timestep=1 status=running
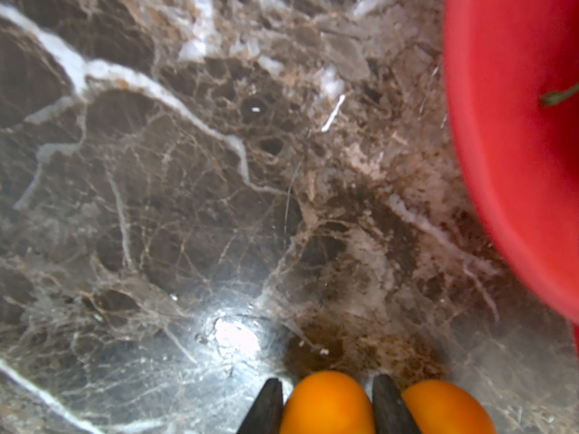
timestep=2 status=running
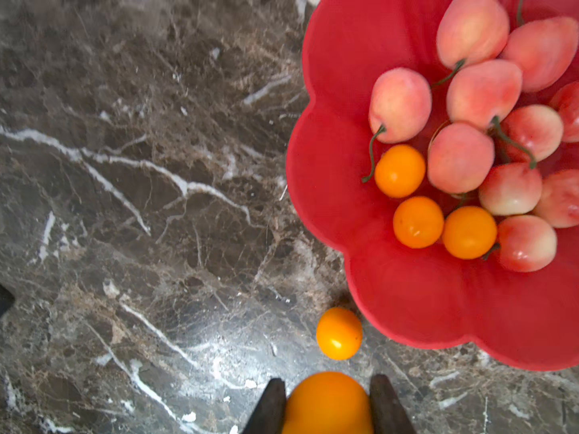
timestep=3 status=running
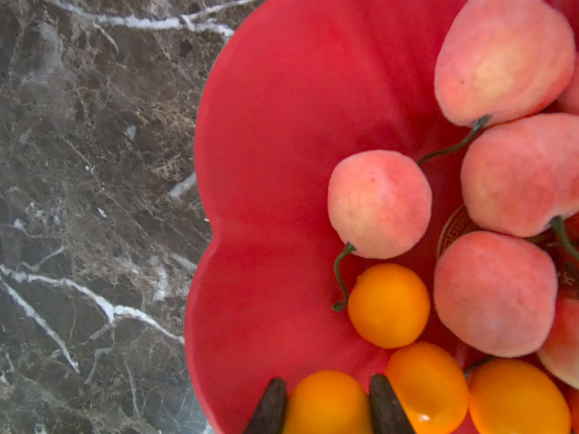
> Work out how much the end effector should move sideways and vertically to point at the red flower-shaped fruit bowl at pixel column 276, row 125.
2 cm to the left / 8 cm up
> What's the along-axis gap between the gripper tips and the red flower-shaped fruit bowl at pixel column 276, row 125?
5 cm
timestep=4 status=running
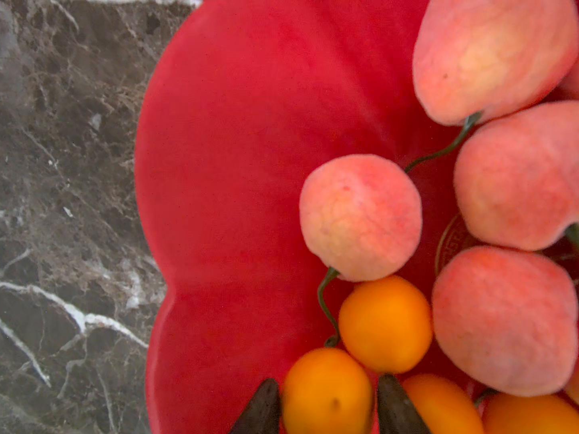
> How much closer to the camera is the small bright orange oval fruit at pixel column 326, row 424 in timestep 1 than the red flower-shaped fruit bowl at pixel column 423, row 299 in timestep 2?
10 cm
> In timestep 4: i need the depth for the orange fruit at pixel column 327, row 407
8 cm
